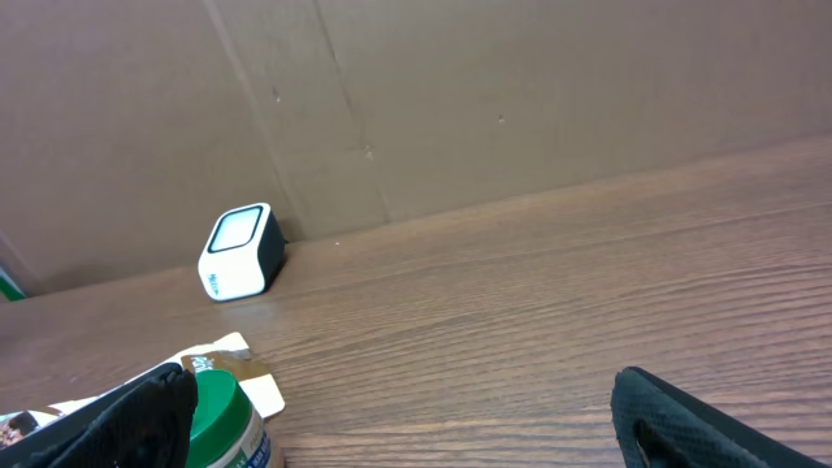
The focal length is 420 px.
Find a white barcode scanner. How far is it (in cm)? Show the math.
Location: (243, 251)
Edge pixels: (198, 263), (283, 242)
Span in the image = sqrt((283 - 198)^2 + (263 - 242)^2) = 88 px
Actual span ≈ 11.8 cm
Depth = focal length * actual span / span in the image = 420 * 11.8 / 88 = 56.3 cm
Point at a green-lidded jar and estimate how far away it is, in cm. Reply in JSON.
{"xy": [229, 440], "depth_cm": 25.4}
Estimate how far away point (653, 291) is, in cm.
36.2
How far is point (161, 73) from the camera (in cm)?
60.7
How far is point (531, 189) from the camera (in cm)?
60.8
